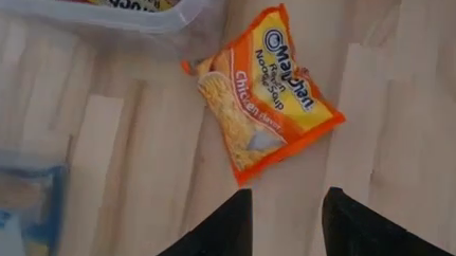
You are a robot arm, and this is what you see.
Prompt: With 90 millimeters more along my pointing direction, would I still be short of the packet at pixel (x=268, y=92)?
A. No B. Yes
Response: B

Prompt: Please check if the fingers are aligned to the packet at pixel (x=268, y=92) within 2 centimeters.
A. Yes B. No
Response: A

